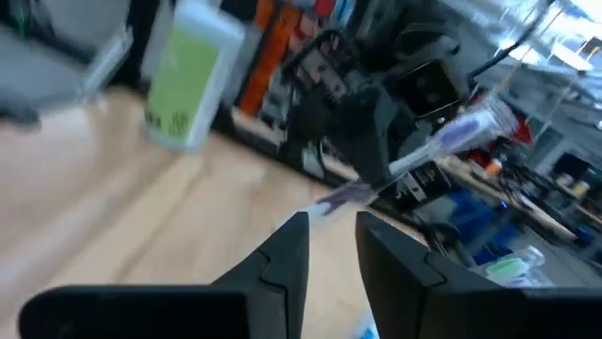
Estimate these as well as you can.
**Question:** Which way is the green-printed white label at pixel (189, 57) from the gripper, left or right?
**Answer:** I'm going with left.

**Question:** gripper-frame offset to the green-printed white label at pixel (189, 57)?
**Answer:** Shift 17.0 centimetres to the left, 5.5 centimetres up and 35.8 centimetres forward.

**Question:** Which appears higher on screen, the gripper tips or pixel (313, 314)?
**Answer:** The gripper tips are higher in the image.

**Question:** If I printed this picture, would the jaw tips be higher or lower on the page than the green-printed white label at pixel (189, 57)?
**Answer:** The jaw tips are lower in the picture.

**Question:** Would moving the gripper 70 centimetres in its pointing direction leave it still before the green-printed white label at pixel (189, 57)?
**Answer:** No

